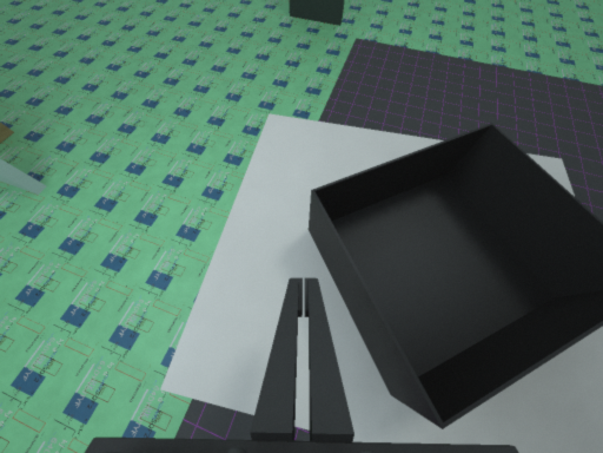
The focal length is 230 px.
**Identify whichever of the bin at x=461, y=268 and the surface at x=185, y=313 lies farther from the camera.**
the surface at x=185, y=313

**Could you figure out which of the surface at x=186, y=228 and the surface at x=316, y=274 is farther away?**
the surface at x=186, y=228

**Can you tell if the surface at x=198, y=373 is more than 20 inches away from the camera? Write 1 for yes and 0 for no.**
0

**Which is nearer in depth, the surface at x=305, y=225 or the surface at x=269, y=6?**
the surface at x=305, y=225

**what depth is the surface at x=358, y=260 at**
roughly 10.0 inches

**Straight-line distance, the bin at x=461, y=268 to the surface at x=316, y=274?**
roughly 6.2 inches

